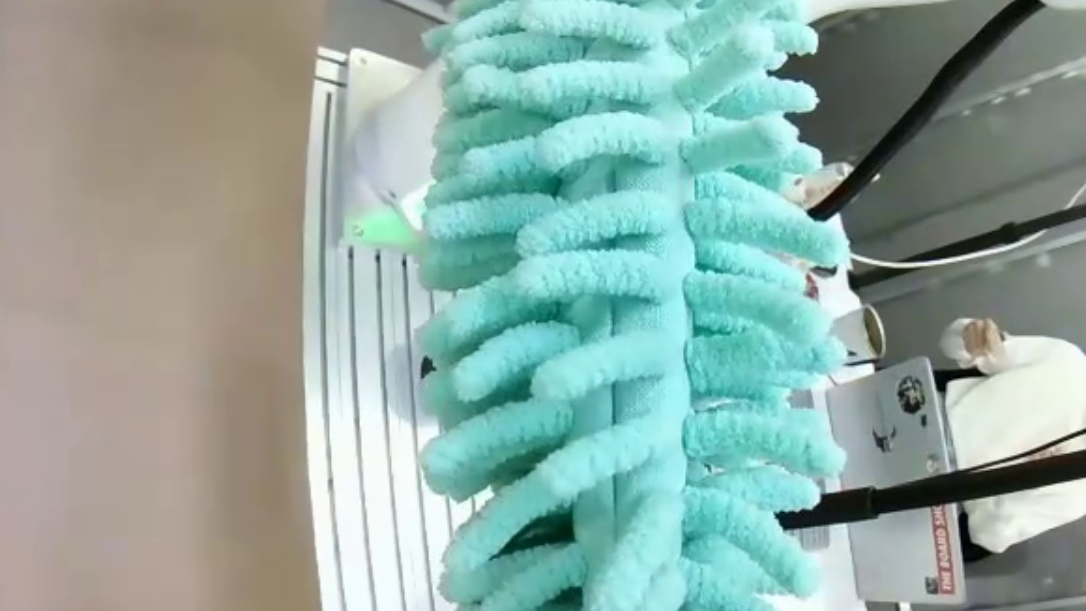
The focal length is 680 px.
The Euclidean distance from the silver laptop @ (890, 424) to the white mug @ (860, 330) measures 17.3 cm.
